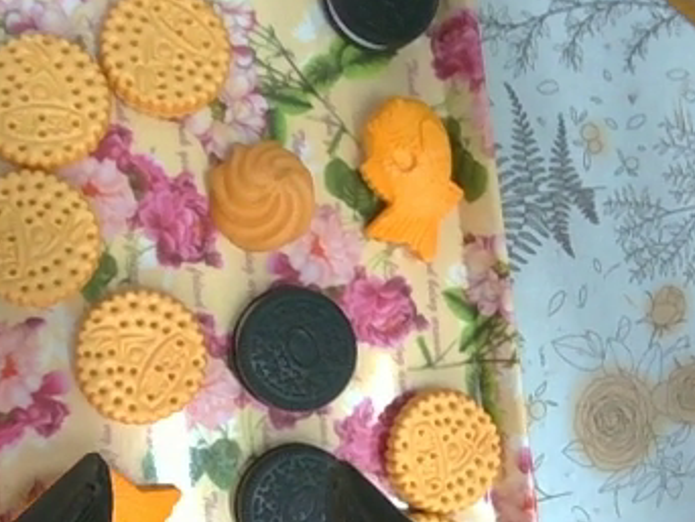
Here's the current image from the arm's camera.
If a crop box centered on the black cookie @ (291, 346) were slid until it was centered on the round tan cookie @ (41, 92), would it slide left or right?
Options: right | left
left
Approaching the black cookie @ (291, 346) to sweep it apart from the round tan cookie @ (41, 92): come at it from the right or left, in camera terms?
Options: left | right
left
